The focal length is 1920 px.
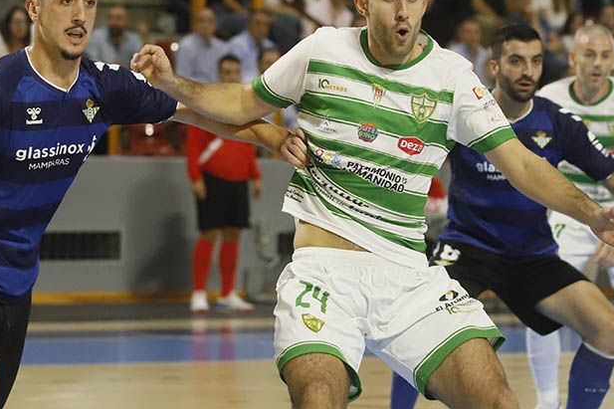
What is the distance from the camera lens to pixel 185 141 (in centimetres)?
2249

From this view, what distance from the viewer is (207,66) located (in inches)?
859

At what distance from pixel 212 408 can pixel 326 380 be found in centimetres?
635

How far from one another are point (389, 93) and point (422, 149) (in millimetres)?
240

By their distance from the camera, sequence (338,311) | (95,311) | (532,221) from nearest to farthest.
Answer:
(338,311)
(532,221)
(95,311)

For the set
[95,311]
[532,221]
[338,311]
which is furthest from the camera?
[95,311]

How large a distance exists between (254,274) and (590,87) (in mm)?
12055

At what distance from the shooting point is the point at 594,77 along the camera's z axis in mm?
11086

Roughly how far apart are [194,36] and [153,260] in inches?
104

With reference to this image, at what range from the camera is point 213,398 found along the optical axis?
13262 mm

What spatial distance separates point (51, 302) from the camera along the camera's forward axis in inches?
860

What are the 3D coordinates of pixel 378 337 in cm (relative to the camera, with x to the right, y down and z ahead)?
(25, 47, 672)

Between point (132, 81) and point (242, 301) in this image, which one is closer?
point (132, 81)

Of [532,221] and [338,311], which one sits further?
[532,221]

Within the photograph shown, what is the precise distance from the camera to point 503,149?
691cm

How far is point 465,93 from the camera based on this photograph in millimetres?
6956

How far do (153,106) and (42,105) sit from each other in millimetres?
539

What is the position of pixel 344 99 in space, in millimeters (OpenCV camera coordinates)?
(136, -379, 6904)

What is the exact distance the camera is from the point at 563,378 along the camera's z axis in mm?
14821

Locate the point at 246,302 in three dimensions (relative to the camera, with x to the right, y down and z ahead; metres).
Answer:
(-0.71, 1.13, 22.25)

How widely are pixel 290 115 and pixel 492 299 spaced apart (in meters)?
3.28

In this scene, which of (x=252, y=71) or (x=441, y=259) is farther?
(x=252, y=71)

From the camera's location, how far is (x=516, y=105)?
9.85 meters
